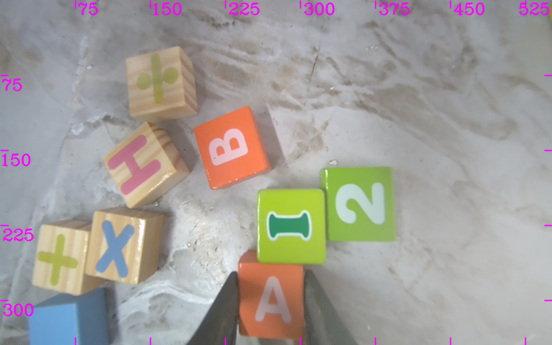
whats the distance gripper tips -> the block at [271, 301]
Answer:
11 millimeters
